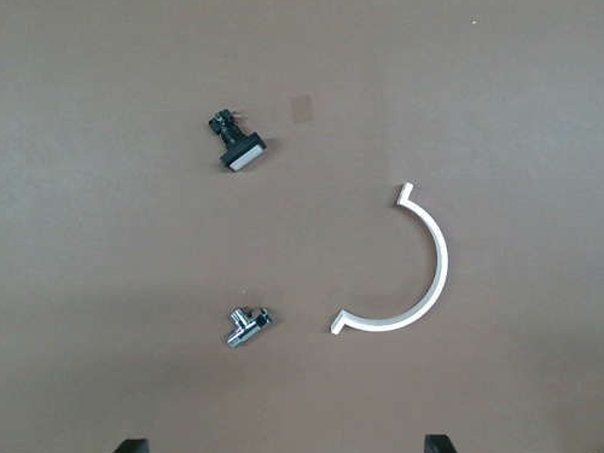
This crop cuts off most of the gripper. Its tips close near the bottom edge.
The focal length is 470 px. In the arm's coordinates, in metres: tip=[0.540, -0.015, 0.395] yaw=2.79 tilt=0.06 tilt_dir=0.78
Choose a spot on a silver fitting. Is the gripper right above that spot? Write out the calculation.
Silver fitting: at (244, 326)
Where the gripper would land: (319, 274)
Offset right in the image: about -0.090 m
Offset up in the image: about -0.057 m
Image right, in the arm's axes = (cos(yaw), sin(yaw)) = (cos(2.79), sin(2.79)) = (-0.939, 0.344)
Image up, in the arm's axes = (-sin(yaw), cos(yaw)) = (-0.344, -0.939)
Move = offset right * image right + offset up * image up = -0.090 * (-0.939, 0.344) + (-0.057) * (-0.344, -0.939) = (0.104, 0.023) m
Goal = tip + move = (0.540, -0.015) + (0.104, 0.023) = (0.644, 0.008) m
Length of the move = sqrt(0.104^2 + 0.023^2) = 0.107 m
Lined up (within 0.02 m)? 0.107 >= 0.02, so no
